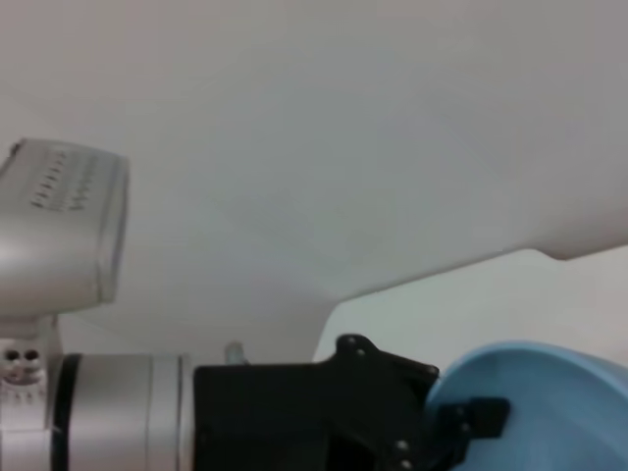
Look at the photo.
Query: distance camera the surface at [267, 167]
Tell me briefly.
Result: Somewhere near 0.582 m.
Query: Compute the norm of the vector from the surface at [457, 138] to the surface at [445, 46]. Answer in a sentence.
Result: They're about 0.089 m apart.
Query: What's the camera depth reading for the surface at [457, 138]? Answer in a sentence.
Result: I'd estimate 0.450 m.
